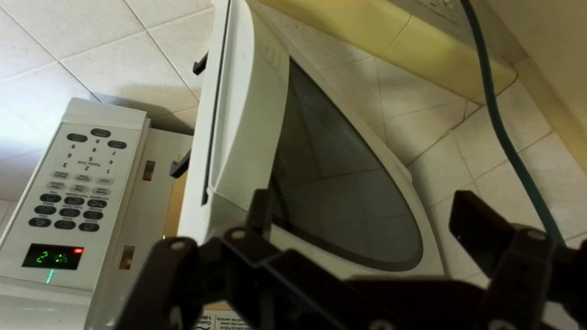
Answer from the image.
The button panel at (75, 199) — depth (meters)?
It's roughly 0.308 meters from the lens.
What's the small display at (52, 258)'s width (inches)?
Something like 0.8 inches.
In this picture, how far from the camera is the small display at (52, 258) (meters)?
The small display at (52, 258) sits about 0.275 meters away.
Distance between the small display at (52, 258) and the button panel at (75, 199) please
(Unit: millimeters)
Estimated: 56 millimeters.
